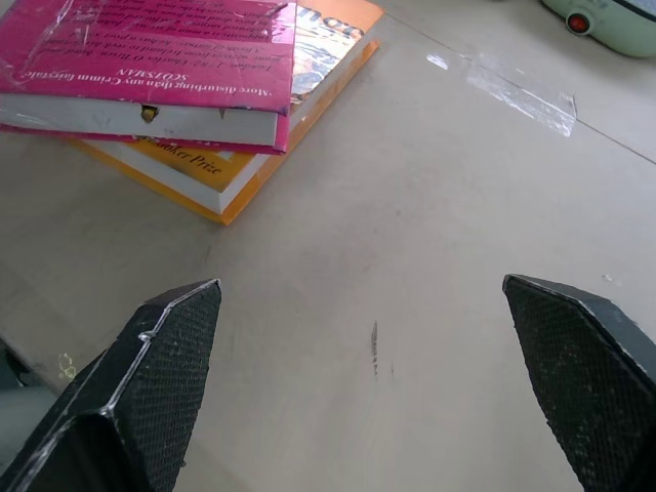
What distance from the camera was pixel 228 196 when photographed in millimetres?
206

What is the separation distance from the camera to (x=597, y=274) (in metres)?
0.227

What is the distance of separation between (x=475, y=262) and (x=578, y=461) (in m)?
0.160

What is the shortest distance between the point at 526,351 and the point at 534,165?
21.7 cm

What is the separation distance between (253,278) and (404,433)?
99 millimetres

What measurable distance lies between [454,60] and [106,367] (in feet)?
1.099

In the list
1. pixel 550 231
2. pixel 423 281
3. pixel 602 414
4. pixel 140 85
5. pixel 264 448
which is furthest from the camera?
pixel 550 231

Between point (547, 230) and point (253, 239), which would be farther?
point (547, 230)

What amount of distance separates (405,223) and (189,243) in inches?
4.67

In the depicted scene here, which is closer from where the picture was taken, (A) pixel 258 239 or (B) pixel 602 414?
(B) pixel 602 414

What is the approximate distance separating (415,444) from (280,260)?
106 mm

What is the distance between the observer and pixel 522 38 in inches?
13.80

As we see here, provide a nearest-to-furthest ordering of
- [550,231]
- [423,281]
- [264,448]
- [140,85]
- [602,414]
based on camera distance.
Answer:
[602,414], [264,448], [140,85], [423,281], [550,231]

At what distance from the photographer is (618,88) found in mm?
334

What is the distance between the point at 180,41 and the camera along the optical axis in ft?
0.682

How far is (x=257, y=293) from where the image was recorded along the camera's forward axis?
198 millimetres

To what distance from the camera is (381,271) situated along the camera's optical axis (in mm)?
213

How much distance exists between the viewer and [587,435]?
0.226ft

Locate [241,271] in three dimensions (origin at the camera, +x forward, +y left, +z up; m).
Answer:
(0.203, 0.041, -0.012)

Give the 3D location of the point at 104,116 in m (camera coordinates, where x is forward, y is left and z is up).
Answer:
(0.188, 0.102, 0.061)

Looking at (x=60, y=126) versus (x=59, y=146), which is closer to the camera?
(x=60, y=126)

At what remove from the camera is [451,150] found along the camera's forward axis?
0.266 m

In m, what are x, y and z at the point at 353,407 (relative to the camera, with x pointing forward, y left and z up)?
(0.177, -0.013, -0.071)
